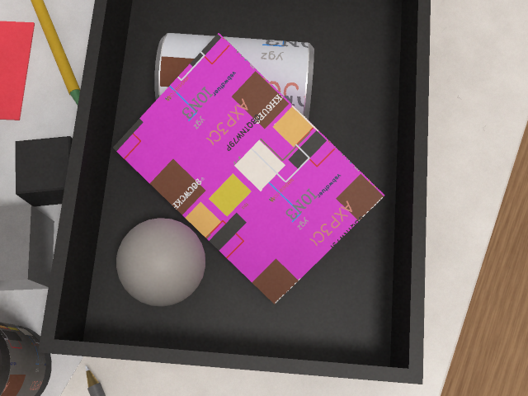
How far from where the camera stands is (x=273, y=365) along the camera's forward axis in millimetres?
450

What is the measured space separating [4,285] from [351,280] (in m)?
0.27

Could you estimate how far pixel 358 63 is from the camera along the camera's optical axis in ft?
1.92

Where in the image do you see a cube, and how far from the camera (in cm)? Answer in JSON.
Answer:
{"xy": [42, 170], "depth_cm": 51.9}

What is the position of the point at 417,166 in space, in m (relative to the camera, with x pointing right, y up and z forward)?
(0.111, 0.023, 0.485)

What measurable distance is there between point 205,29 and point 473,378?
847mm

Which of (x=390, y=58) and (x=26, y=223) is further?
(x=390, y=58)

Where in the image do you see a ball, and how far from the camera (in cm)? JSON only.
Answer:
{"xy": [161, 261], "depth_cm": 47.5}

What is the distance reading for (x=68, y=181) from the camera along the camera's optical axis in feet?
1.59

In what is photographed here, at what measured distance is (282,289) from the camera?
51.5 cm

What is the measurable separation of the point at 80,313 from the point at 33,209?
3.40 inches

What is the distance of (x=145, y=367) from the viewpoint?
524 mm

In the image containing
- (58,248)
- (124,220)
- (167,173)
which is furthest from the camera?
(124,220)

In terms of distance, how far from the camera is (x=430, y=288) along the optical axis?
538mm

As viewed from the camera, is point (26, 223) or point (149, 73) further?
point (149, 73)

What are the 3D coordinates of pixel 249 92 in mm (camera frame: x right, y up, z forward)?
(-11, 79, 500)

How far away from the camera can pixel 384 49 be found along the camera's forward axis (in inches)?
23.12

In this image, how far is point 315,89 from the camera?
0.58m

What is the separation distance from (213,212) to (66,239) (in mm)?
110
